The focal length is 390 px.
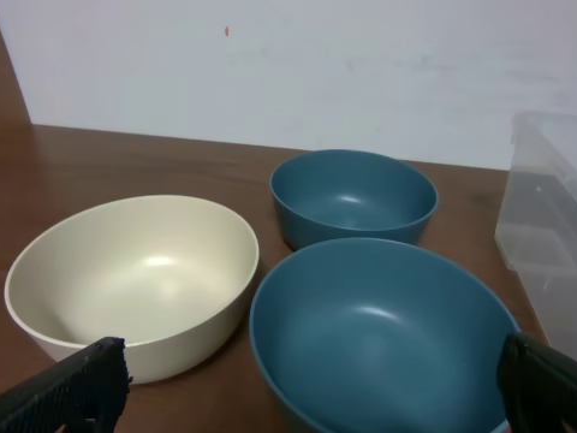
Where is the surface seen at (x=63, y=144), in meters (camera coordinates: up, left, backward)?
(0.109, 0.344, -0.608)

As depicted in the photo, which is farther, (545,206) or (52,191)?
(52,191)

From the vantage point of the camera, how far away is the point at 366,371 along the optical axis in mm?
281

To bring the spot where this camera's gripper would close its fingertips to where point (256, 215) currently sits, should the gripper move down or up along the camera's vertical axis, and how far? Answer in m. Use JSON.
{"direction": "up", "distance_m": 0.035}

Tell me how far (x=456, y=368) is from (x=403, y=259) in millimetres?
87

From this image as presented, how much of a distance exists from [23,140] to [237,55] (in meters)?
0.361

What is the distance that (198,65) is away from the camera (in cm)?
56.4

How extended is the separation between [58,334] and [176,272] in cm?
10.6

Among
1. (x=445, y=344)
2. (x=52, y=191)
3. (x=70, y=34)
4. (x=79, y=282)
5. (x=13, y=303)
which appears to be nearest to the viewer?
(x=13, y=303)

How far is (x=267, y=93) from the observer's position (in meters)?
0.570

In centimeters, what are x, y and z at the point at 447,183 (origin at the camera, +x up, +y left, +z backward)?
(4.6, -22.4, -53.7)

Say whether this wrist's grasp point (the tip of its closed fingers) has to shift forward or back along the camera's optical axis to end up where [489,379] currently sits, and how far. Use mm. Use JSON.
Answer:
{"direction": "forward", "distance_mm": 147}

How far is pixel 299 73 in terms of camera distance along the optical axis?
548 millimetres

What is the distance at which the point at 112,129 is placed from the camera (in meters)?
0.644

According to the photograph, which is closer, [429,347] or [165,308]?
[429,347]

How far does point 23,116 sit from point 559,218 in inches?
29.33

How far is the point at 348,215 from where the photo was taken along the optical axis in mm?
459

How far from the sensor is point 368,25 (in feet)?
1.643

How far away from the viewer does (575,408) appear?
2.66 inches

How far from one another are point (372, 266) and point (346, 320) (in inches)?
1.93

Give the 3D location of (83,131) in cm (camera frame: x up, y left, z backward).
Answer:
(13.9, 33.6, -65.3)

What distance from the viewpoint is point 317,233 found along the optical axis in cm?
33.9

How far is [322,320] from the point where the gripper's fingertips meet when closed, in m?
0.225

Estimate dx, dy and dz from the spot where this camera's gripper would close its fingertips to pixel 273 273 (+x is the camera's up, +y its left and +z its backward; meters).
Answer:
(-0.006, 0.014, -0.182)

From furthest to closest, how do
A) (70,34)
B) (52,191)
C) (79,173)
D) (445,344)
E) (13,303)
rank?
1. (70,34)
2. (79,173)
3. (52,191)
4. (445,344)
5. (13,303)

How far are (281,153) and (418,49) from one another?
24.0 centimetres

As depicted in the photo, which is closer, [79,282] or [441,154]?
[79,282]
